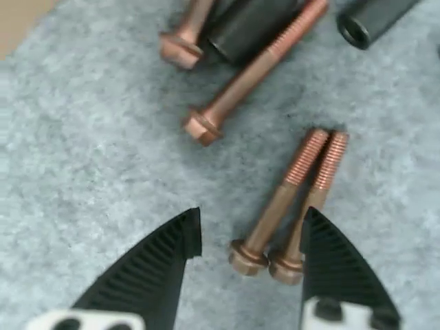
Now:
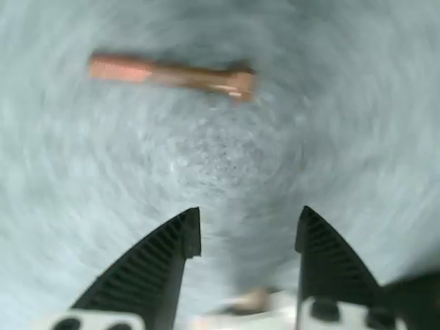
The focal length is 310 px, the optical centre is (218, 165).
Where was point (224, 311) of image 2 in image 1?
out of view
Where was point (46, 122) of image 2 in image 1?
[3, 286]
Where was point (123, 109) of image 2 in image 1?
[73, 273]
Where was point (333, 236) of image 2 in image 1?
on the gripper
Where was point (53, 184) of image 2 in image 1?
out of view
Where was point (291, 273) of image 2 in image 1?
out of view
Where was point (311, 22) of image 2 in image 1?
[241, 195]
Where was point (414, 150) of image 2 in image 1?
hidden
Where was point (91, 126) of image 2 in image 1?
[43, 289]
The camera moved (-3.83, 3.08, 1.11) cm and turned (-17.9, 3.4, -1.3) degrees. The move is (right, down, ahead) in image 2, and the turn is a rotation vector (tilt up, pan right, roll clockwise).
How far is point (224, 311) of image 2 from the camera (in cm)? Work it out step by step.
In image 1: out of view, so can't triangulate
Depth by eye: about 25.0 cm
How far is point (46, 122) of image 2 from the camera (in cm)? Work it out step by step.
In image 1: (3, 286)
Lens distortion: small
Corrected for the turn = (3, 286) rotated by (17.9, -3.4, 1.3) degrees = (-11, 181)
Shift in y = 181 - 122 = 59 px
Pixels from centre = 181 - 165 = 16 px
Depth = (focal length * move down - pixels from centre * move ahead) / shift = (310 * 3.08 - 16 * 1.11) / 59 = (954.8 - 17.76) / 59 = 937.04 / 59 = 15.9 cm
